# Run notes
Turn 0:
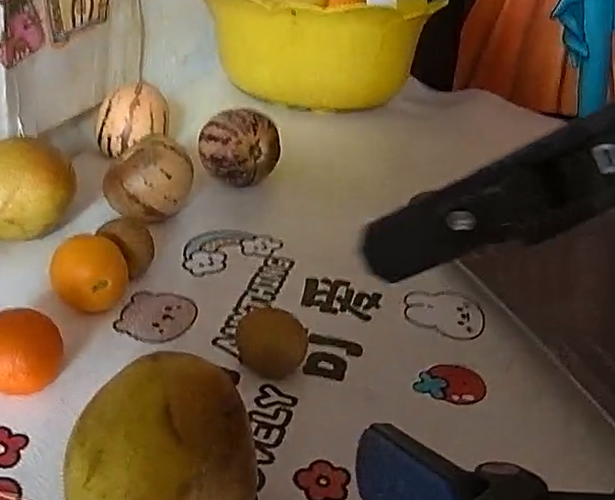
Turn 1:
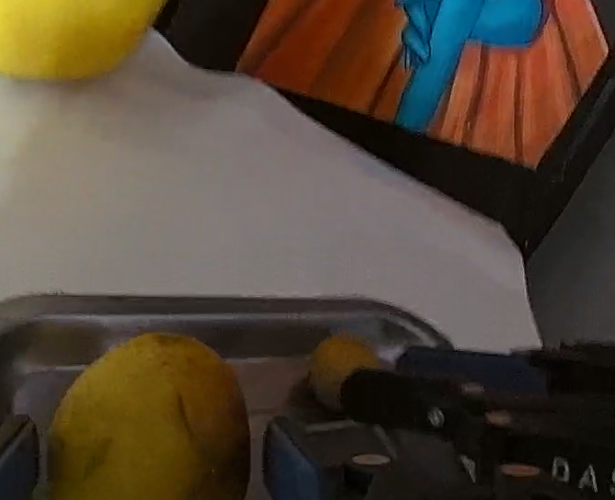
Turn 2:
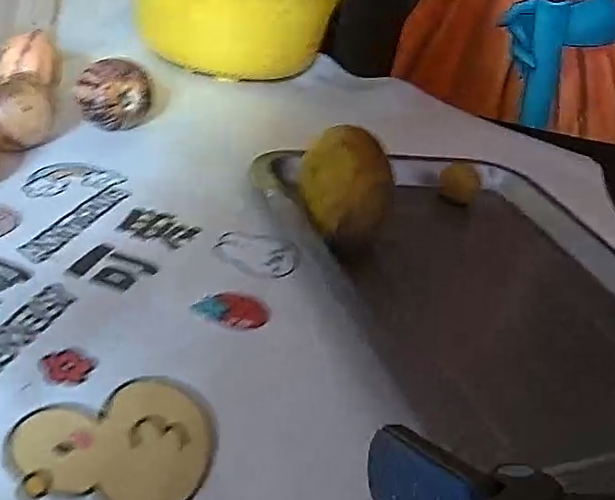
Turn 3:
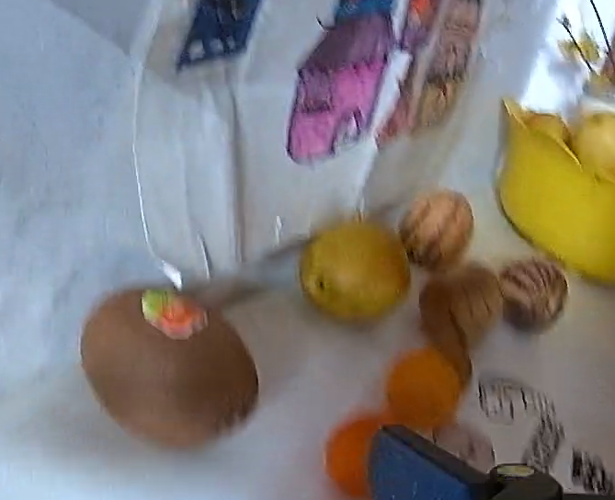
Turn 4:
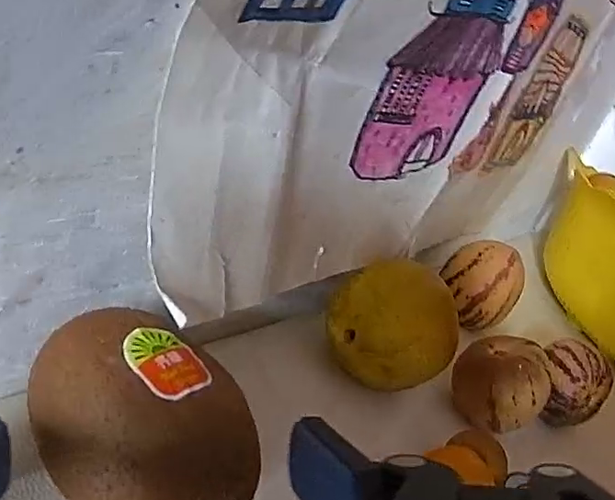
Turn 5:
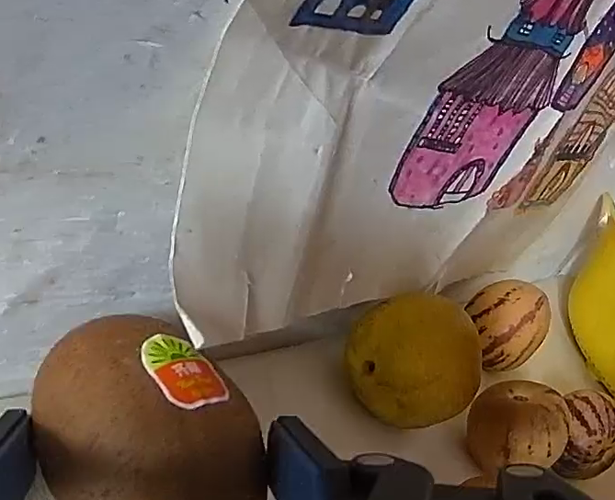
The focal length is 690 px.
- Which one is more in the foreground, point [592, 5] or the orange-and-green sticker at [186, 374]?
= orange-and-green sticker at [186, 374]
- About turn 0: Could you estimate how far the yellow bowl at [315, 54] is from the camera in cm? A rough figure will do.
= 51
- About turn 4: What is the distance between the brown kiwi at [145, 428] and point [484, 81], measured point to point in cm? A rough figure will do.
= 20
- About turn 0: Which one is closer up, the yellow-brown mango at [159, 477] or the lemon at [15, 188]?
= yellow-brown mango
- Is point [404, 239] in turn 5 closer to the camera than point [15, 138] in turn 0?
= yes
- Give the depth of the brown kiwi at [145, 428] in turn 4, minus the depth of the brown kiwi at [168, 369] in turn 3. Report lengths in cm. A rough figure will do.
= -7
